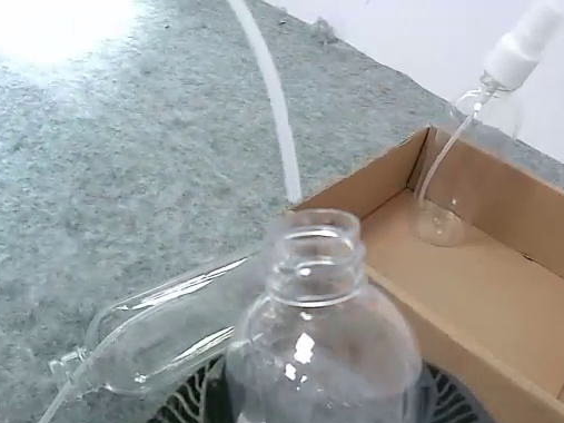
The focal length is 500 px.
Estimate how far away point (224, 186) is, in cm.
33.8
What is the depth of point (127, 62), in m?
0.433
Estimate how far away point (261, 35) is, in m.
0.543
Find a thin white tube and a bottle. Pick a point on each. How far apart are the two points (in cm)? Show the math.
Thin white tube: at (279, 105), depth ≈ 45.4 cm
Bottle: at (304, 395), depth ≈ 11.0 cm
Difference in the image plane ≈ 17.8 cm
Depth difference = 45.4 − 11.0 = 34.4 cm
Total distance = √(difference in the image plane² + depth difference²) = √(17.8² + 34.4²) = 38.7 cm
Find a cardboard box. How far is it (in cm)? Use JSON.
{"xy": [524, 311], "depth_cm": 32.8}
